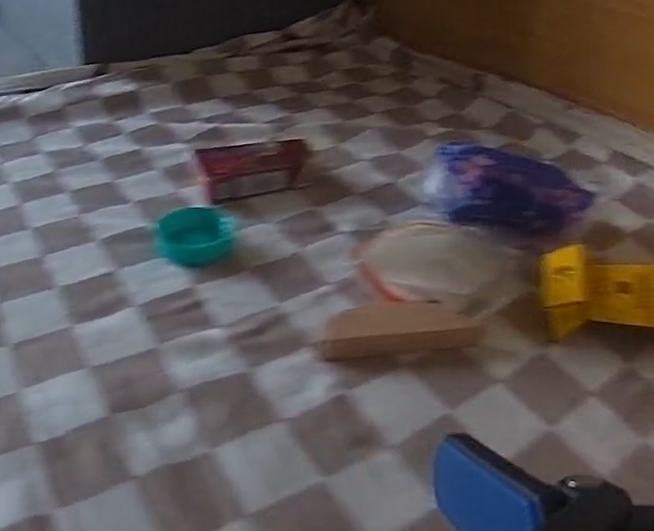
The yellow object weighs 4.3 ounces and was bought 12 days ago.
(1) Now determine: the spot at (22, 1) or the teal lid @ (197, 238), which is farther from the camera?
Solution: spot at (22, 1)
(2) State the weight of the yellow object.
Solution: 4.3 ounces
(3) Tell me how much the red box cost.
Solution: I can't tell the price of the red box from the photo.
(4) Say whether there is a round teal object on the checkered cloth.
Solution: Yes, a round teal object is on the checkered cloth.
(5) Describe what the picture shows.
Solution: A red box, a round teal object, a blue-purple plastic packet, a clear packet with an orange edge, a tan block and a yellow object lie on a brown-and-white checkered cloth, with a blue-padded gripper finger at the lower edge.
(6) Tell me the distance from the viewpoint to the yellow carton @ (624, 299). I need it in inches. Roughly is fine.
Solution: 15
